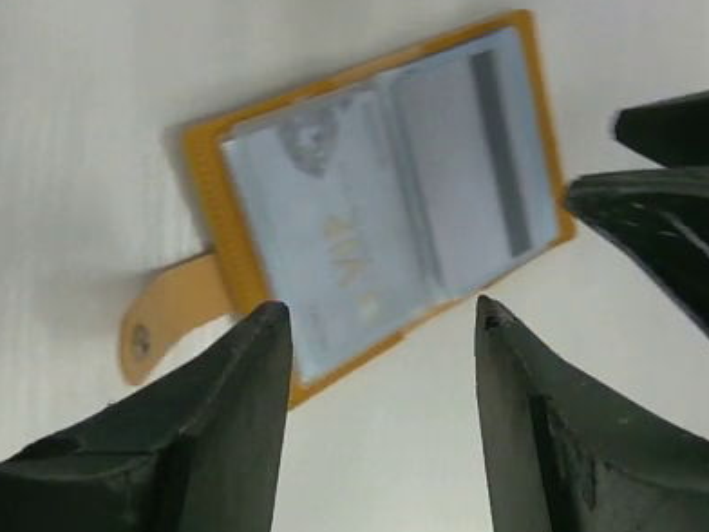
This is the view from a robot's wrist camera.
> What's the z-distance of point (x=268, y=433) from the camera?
Its depth is about 123 millimeters.
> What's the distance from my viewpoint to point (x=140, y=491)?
About 62 millimeters.
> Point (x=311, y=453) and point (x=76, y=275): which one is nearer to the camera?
Pretty sure it's point (x=76, y=275).
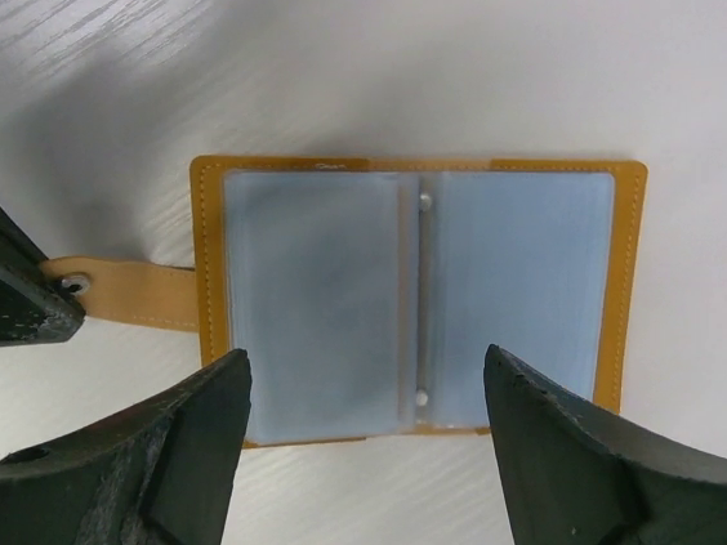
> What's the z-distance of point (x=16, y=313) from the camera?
Its depth is about 141 millimeters.
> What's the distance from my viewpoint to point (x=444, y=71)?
About 173 millimeters.
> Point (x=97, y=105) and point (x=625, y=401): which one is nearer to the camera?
Pretty sure it's point (x=97, y=105).
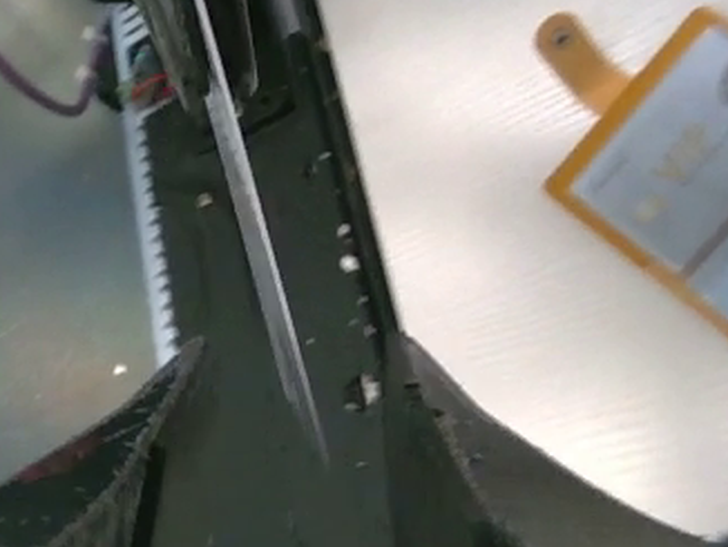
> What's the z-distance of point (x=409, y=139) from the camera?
Its depth is about 438 millimeters.
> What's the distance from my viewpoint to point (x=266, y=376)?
About 442 millimeters.
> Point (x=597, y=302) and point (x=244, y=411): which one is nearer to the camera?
Pretty sure it's point (x=597, y=302).
